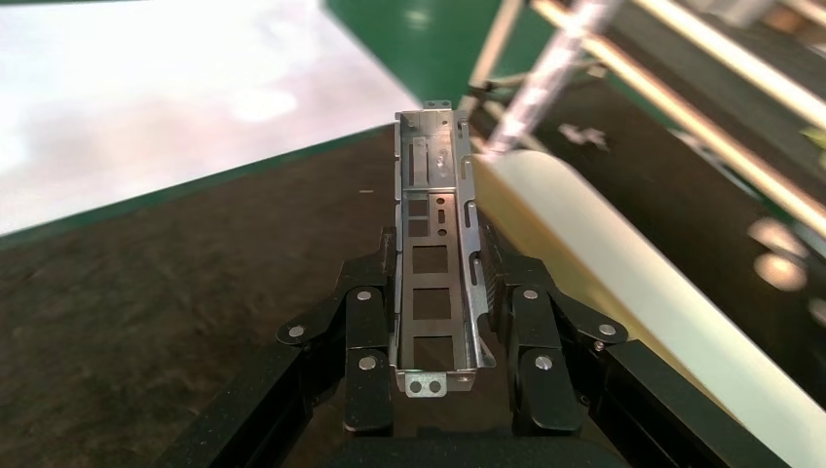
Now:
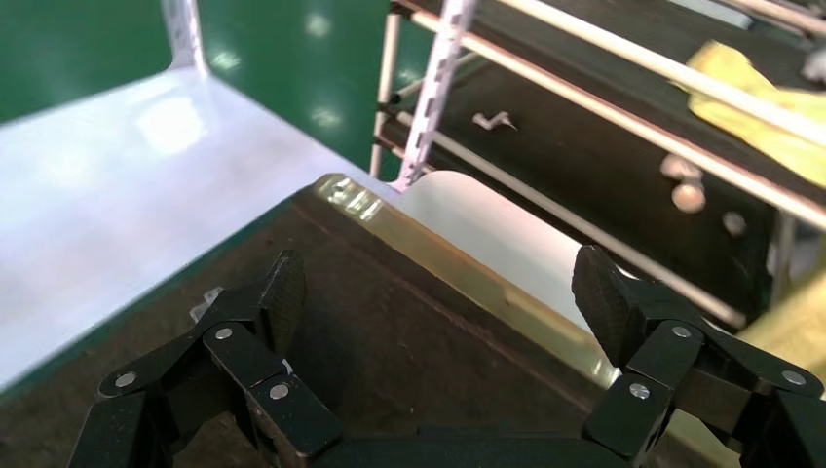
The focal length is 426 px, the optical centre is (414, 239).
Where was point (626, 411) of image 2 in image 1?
on the gripper
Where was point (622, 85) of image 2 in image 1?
[755, 122]
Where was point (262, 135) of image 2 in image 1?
[359, 75]
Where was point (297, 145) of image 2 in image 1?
[391, 95]
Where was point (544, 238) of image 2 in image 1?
[640, 253]
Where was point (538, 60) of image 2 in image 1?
[663, 75]
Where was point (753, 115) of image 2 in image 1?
out of view
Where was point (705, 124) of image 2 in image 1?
out of view
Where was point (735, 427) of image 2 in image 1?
on the gripper
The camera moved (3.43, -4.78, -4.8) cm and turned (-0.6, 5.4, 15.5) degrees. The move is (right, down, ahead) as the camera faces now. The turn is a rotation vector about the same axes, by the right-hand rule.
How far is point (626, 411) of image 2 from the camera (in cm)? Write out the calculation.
Match in image 1: it moves with the camera, so can't triangulate
Estimated depth ≈ 7.8 cm
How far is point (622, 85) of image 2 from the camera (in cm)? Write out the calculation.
Match in image 1: (755, 122)
Lens distortion: small
With the camera's turn undone = (755, 122) rotated by (0.6, -5.4, -15.5) degrees = (655, 48)
Shift in y = 48 - 85 = -37 px
Pixels from centre = 48 - 239 = -191 px
Depth = (focal length · move down - pixels from centre · move ahead) / shift = (426 · (-4.78) - (-191) · (-4.8)) / (-37) = (-2036.28 - 916.8) / (-37) = -2953.08 / (-37) = 79.8 cm
